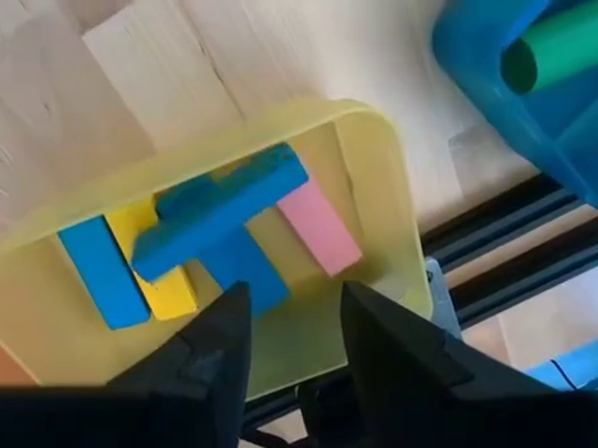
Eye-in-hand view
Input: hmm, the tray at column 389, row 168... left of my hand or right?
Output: right
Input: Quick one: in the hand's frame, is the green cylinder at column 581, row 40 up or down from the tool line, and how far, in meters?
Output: up 0.070
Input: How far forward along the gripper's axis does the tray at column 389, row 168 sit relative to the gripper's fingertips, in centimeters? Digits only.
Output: 8.2
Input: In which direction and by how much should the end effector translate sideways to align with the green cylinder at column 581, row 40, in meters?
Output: right 0.132
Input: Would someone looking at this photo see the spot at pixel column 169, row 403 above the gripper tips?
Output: no
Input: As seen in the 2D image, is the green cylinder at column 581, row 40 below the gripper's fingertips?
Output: no
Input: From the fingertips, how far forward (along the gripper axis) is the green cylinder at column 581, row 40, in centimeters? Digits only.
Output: 10.5
